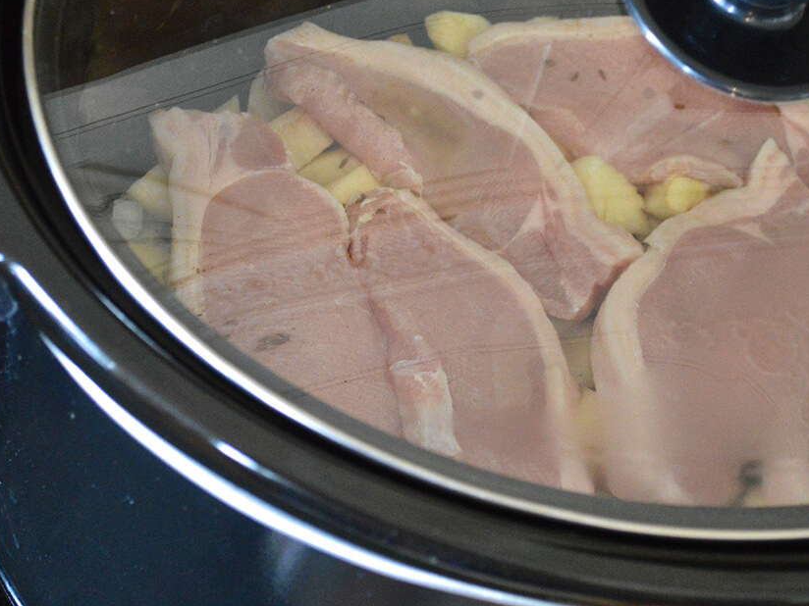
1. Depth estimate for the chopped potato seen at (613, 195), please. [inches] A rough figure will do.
I'd say 14 in.
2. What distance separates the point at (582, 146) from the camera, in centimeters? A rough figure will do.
37 cm from the camera.
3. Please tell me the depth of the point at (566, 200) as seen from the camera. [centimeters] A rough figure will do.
Looks like 36 cm.
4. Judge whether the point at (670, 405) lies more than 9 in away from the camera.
yes
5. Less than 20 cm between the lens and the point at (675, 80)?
no
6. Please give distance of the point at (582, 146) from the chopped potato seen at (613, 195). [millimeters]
The distance is about 14 mm.
